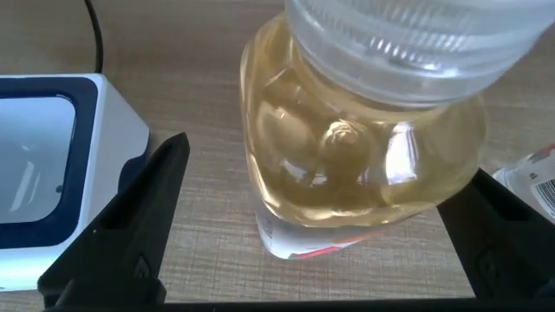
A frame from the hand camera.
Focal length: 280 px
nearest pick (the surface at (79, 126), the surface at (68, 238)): the surface at (68, 238)
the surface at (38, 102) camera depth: 15.9 cm
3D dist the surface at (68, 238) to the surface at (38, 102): 8.5 cm
